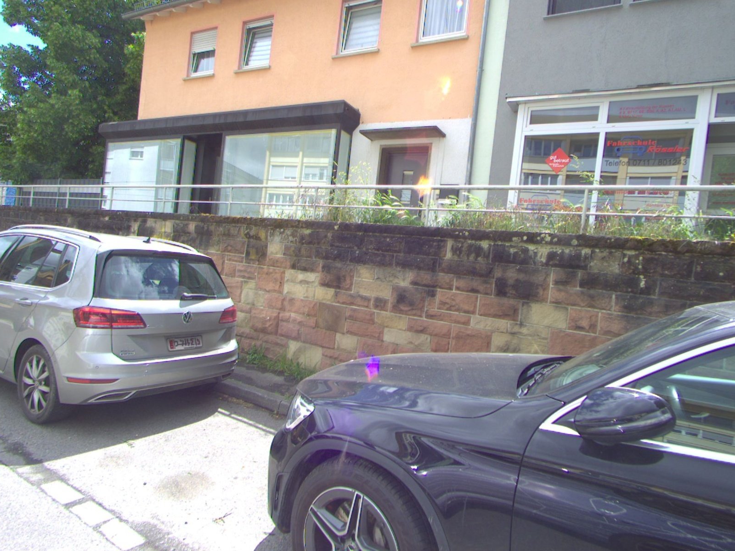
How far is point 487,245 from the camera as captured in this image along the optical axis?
172 inches

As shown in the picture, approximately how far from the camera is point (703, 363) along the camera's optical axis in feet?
4.75

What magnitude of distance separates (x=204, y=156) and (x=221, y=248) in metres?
7.11

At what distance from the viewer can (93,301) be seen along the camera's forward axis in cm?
360

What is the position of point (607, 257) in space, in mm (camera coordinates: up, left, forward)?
(143, -2054, 3817)

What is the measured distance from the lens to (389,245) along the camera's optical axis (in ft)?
16.2

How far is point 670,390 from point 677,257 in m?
1.40

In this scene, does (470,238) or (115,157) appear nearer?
(470,238)

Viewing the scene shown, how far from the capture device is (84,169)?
16.1m

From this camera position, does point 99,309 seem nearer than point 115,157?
Yes

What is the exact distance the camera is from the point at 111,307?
3657mm

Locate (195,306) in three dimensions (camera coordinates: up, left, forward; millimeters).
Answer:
(-272, 1568, 4175)

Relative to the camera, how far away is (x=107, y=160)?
13727 mm

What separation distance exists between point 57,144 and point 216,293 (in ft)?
44.9

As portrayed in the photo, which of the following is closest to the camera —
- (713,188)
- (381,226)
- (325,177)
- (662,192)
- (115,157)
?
(713,188)

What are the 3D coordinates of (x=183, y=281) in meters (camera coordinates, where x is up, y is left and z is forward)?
(-0.06, 1.71, 4.28)

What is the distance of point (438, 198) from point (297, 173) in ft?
11.1

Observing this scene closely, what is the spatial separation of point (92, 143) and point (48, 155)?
160cm

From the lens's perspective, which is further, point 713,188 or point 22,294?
point 22,294

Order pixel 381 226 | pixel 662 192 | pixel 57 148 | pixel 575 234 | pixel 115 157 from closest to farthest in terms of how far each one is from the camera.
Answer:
pixel 662 192
pixel 575 234
pixel 381 226
pixel 115 157
pixel 57 148

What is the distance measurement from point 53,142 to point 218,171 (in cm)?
607

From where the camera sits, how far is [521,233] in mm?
4158

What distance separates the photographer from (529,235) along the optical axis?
408 centimetres
